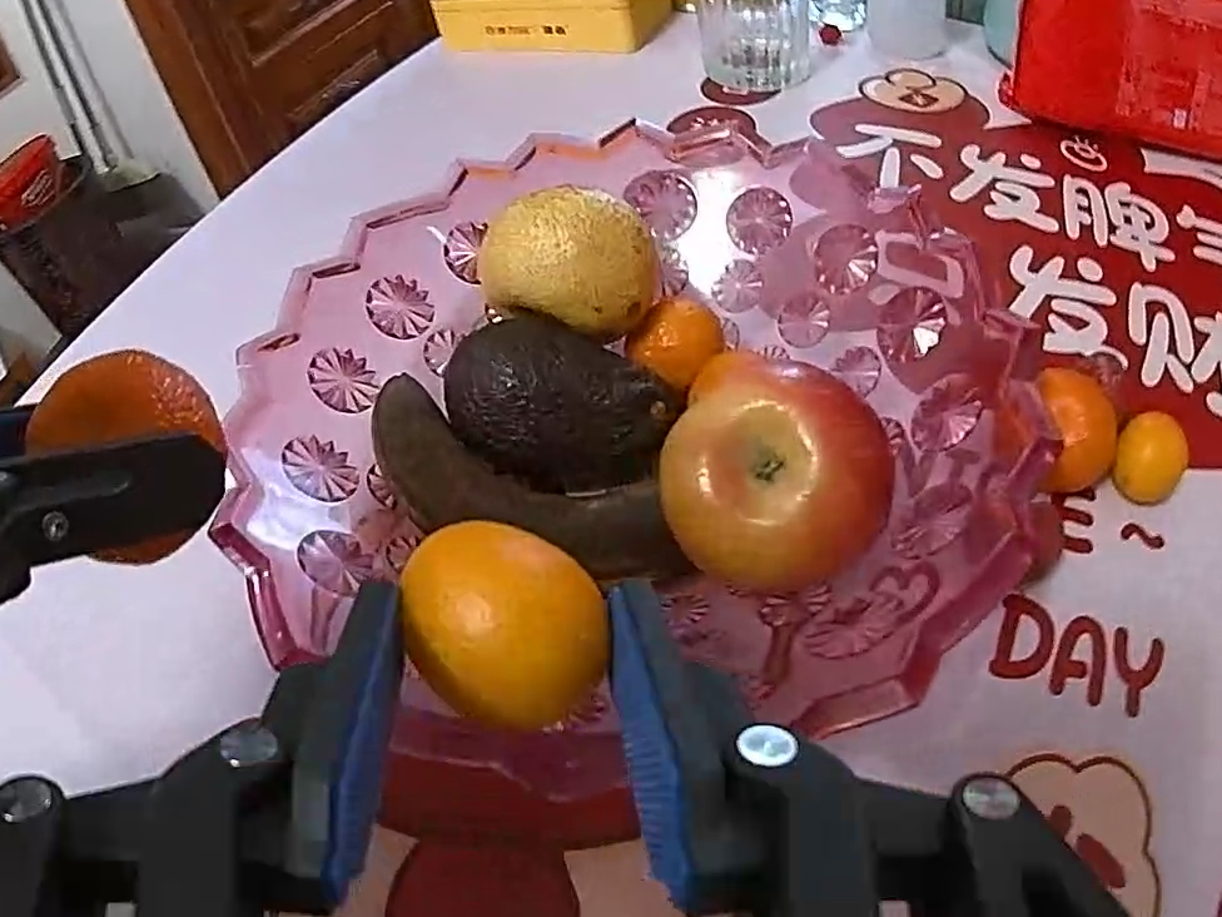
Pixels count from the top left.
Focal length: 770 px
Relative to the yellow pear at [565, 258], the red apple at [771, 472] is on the right in the image.
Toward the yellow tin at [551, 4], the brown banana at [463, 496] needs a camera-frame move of 5.0 centimetres to the right, 34.4 centimetres up and 29.7 centimetres forward.
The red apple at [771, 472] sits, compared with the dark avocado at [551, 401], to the right in the photo.
